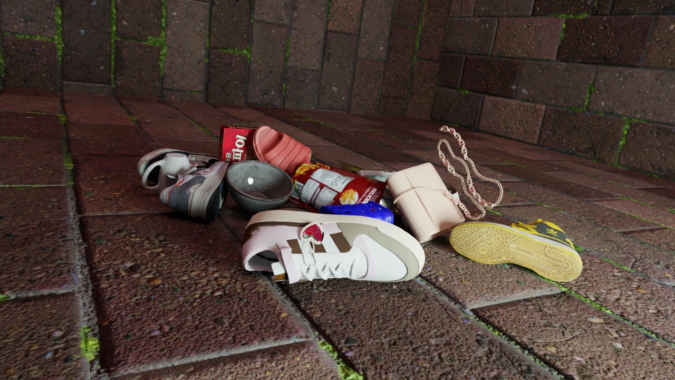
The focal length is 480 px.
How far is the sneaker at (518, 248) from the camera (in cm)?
95.1
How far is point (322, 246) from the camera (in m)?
0.694
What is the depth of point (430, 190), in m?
0.924
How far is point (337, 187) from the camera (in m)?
1.002
